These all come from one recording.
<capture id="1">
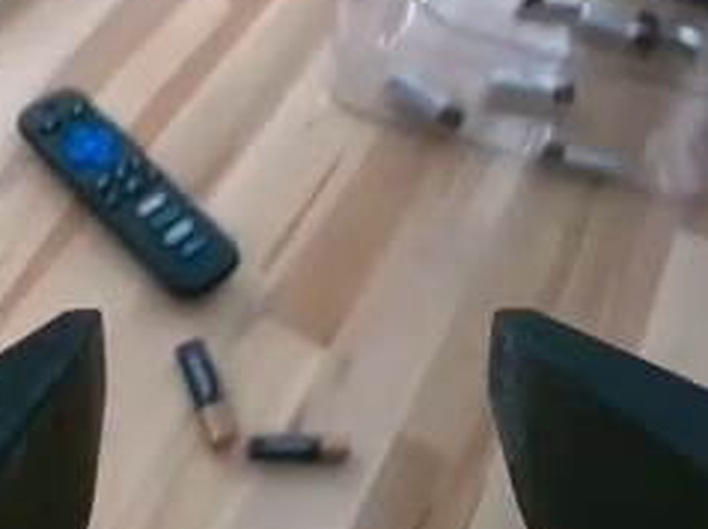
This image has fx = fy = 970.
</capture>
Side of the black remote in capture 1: left.
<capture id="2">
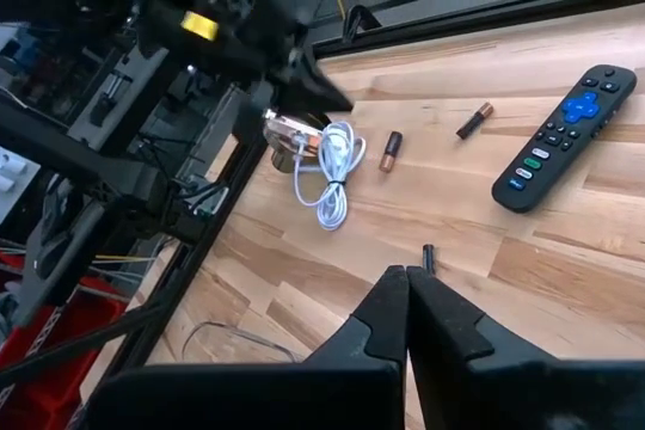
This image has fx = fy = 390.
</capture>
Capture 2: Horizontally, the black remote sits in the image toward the right.
